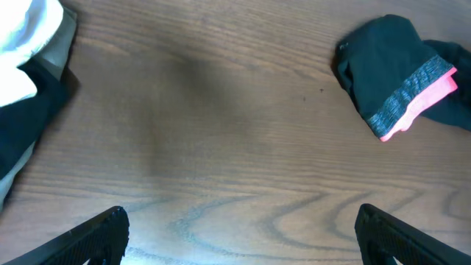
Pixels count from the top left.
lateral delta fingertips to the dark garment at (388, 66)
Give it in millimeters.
249 mm to the right.
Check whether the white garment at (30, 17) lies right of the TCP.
No.
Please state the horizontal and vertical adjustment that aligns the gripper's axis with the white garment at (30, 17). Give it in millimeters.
187 mm to the left, 72 mm up.
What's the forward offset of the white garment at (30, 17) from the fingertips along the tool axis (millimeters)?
Roughly 167 mm.
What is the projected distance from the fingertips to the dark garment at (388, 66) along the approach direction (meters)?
Roughly 0.330 m.
